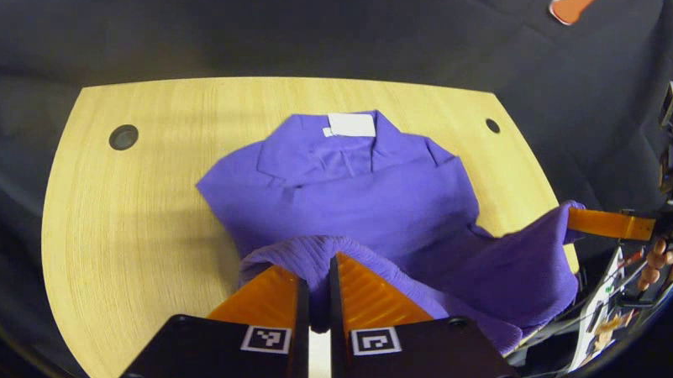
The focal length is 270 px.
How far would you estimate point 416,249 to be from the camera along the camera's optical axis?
0.41m

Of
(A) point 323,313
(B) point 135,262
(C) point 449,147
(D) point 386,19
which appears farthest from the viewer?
(C) point 449,147

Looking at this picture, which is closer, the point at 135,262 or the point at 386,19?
the point at 135,262

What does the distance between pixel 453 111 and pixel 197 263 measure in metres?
0.65

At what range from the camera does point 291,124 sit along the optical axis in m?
0.44

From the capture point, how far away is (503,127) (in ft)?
2.13

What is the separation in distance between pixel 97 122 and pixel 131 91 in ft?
0.34

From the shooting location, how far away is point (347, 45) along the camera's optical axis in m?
0.42

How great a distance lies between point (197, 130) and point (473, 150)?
581 mm

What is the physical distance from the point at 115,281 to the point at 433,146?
62.0 cm

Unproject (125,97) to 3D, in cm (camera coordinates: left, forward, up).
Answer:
(41.3, 37.6, 18.5)

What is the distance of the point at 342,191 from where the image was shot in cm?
41.2

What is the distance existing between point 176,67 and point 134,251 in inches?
14.57

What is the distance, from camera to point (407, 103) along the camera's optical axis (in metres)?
0.56

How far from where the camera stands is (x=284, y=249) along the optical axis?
14.5cm

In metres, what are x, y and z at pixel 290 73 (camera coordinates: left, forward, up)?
(0.090, 0.477, 0.256)

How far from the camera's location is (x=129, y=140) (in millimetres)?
355

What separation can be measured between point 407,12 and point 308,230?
0.43 m

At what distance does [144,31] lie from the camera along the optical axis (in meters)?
0.27

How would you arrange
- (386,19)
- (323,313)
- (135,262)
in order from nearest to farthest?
(323,313) → (135,262) → (386,19)

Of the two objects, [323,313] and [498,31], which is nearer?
[323,313]

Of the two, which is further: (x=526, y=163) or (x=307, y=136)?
(x=526, y=163)

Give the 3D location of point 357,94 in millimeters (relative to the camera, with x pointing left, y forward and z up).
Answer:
(-47, 532, 224)
